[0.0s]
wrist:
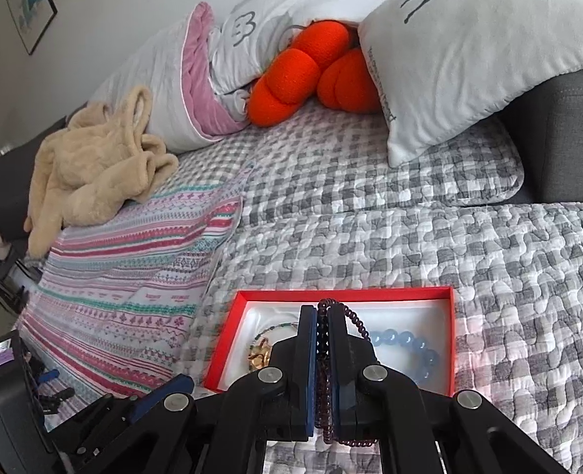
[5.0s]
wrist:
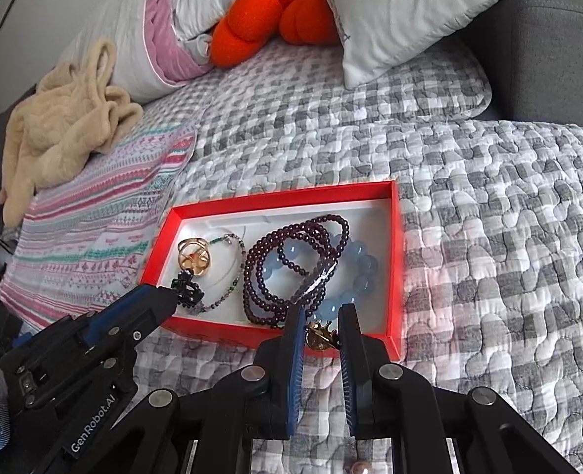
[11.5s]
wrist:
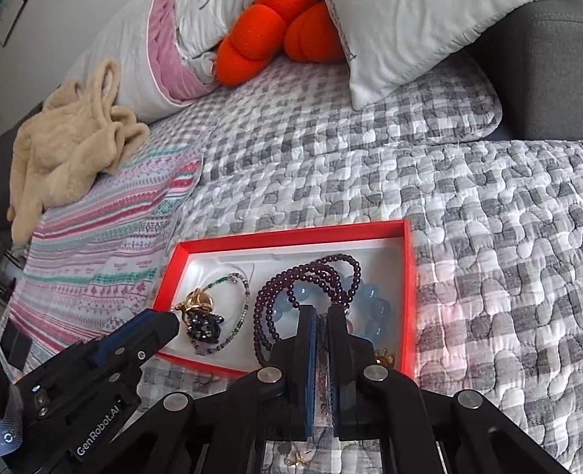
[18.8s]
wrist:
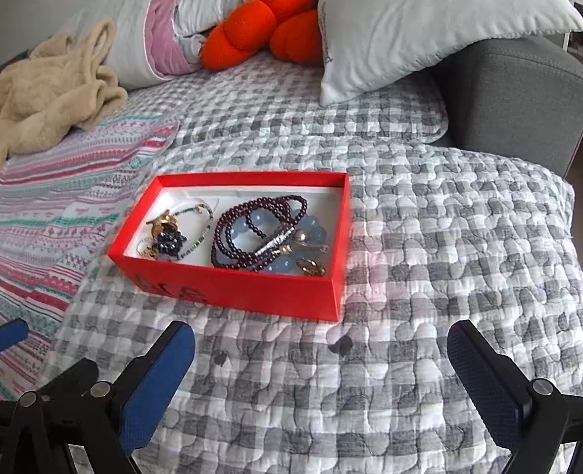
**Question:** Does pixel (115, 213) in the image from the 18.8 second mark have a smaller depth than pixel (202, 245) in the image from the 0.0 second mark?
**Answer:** Yes

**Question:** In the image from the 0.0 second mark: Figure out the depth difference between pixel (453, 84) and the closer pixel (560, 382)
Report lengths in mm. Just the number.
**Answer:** 146

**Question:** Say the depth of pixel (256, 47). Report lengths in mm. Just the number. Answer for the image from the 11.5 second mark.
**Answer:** 553

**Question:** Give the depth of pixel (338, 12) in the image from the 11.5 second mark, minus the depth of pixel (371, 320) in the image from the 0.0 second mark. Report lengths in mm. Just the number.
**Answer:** 112

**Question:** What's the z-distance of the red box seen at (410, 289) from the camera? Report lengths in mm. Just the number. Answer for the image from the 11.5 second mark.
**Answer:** 141

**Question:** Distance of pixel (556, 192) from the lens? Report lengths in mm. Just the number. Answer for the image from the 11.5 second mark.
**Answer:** 173

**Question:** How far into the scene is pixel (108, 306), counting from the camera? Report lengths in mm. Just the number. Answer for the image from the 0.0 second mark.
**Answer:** 543

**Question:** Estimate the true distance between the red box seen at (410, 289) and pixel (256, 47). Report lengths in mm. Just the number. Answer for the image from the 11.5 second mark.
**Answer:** 610

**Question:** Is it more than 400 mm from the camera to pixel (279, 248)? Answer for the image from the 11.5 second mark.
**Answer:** No

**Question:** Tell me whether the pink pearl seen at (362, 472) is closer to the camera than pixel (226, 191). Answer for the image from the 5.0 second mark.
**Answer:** Yes

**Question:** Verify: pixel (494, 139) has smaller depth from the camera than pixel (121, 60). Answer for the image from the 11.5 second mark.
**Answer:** Yes

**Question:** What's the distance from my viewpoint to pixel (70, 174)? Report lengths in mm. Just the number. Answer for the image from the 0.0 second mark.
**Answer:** 933

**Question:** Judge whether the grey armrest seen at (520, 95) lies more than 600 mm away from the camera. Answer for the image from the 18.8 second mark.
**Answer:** No

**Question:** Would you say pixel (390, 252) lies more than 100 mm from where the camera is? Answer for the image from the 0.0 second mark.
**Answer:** Yes

